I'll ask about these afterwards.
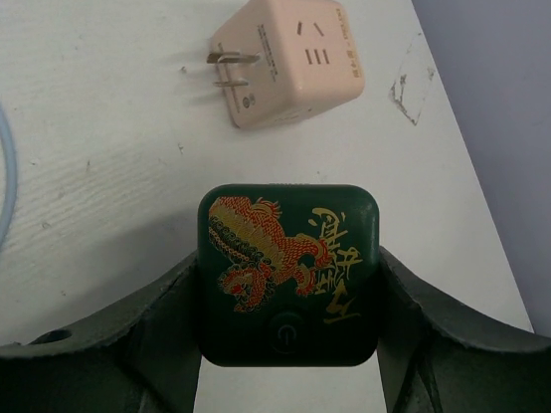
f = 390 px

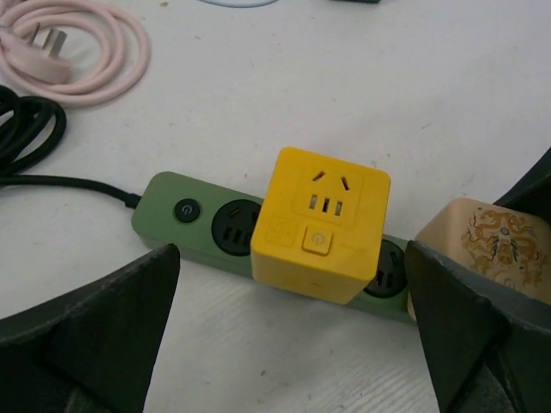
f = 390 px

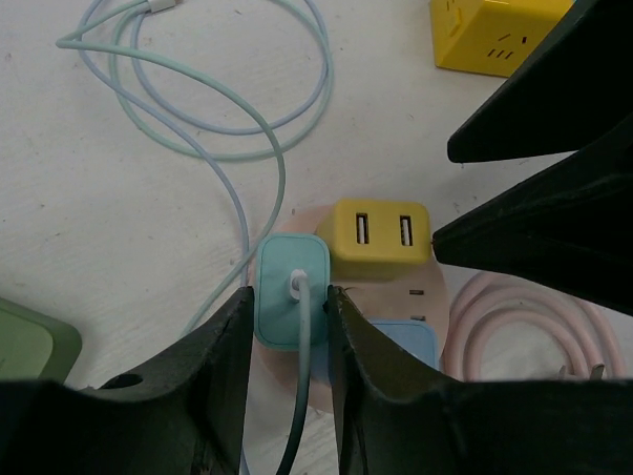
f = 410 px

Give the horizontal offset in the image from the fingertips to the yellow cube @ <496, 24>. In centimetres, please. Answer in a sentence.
The left-right offset of the yellow cube @ <496, 24> with respect to the end effector is 11.5 cm right.

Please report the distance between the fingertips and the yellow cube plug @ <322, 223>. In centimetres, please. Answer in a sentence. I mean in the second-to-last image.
The gap from the gripper tips to the yellow cube plug @ <322, 223> is around 3.4 cm.

